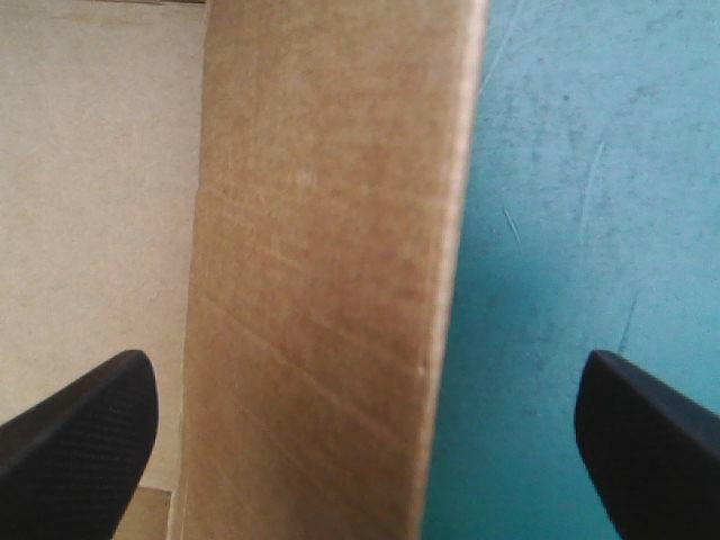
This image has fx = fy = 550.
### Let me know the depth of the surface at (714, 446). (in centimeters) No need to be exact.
8 cm.

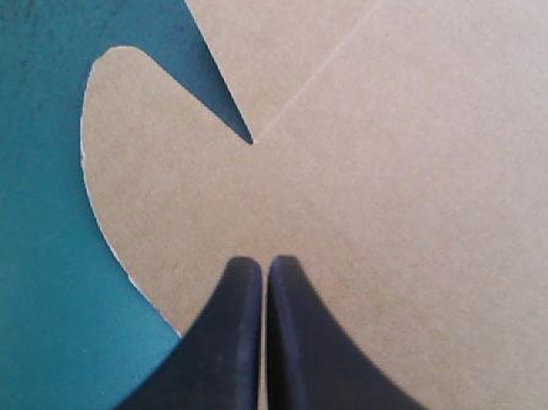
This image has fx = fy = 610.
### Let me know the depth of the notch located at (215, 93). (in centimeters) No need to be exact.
35 cm.

